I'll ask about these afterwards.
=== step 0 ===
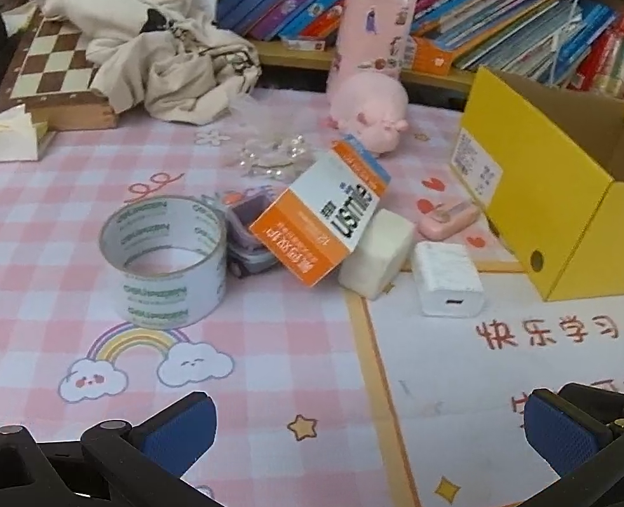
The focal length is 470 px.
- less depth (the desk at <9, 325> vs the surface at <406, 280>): desk at <9, 325>
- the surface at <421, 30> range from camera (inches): 25.9
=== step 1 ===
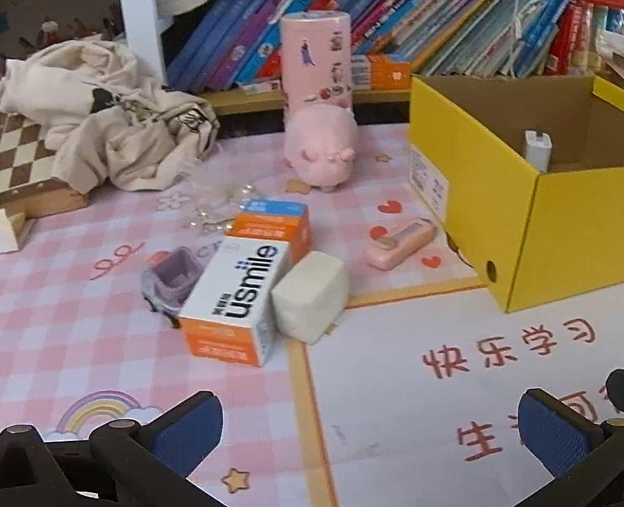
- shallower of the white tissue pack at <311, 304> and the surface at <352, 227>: white tissue pack at <311, 304>
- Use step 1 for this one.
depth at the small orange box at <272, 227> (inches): 14.9
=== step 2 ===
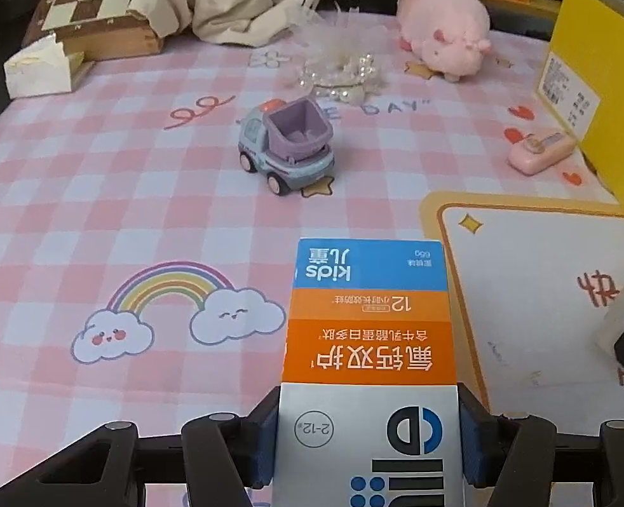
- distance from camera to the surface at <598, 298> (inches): 9.4
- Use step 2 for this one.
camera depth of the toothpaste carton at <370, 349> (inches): 5.3
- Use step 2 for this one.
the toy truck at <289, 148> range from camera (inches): 10.3
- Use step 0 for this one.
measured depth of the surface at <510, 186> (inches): 15.6
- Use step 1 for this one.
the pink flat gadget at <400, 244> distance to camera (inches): 15.4
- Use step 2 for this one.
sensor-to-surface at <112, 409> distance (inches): 7.6
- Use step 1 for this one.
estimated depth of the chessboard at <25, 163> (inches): 19.3
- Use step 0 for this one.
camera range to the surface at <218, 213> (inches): 12.5
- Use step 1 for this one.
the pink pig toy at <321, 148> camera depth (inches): 18.3
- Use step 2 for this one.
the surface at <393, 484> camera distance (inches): 4.3
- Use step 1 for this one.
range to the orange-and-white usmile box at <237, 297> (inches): 12.3
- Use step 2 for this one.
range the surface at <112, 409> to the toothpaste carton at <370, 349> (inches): 5.1
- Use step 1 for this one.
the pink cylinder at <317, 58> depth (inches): 20.2
